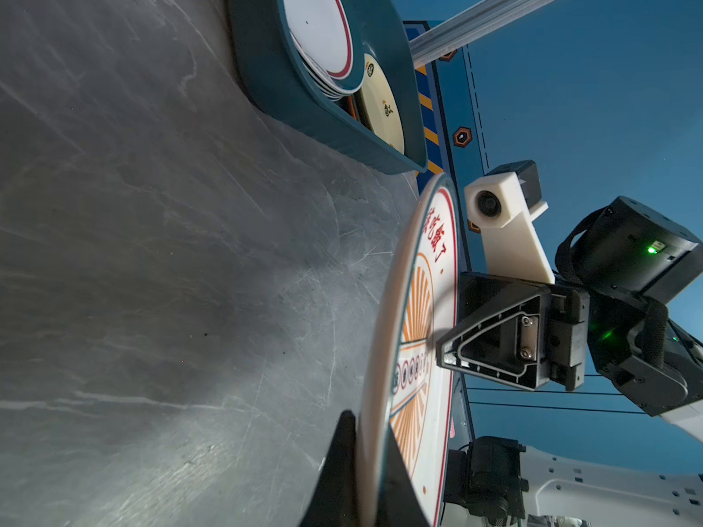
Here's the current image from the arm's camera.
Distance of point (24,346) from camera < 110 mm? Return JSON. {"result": false}
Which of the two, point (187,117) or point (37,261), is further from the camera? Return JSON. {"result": "point (187,117)"}
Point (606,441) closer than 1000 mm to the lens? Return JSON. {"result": true}
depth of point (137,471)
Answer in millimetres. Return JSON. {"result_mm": 167}
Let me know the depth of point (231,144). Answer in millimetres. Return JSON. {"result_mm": 249}
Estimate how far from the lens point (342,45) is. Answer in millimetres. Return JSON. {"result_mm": 366}
